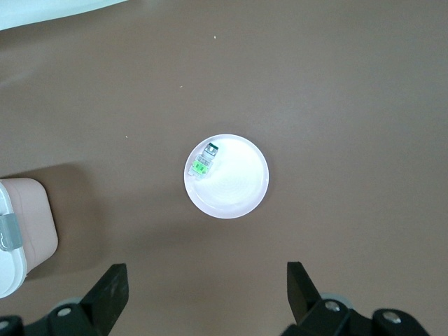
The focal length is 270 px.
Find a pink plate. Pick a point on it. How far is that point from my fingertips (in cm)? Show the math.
Where the fingertips would meet: at (207, 267), depth ≈ 16.4 cm
Pink plate: at (234, 185), depth ≈ 60.2 cm
Forward = object depth − fingertip depth = 60.2 − 16.4 = 43.8 cm
Right of the fingertips ≈ 3.1 cm
Down from the fingertips ≈ -2.4 cm
Total distance = √(forward² + right² + down²) = √(43.8² + 3.1² + (-2.4)²) = 44.0 cm
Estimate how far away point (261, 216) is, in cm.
60.8
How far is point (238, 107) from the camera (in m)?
0.595
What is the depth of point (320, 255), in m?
0.605
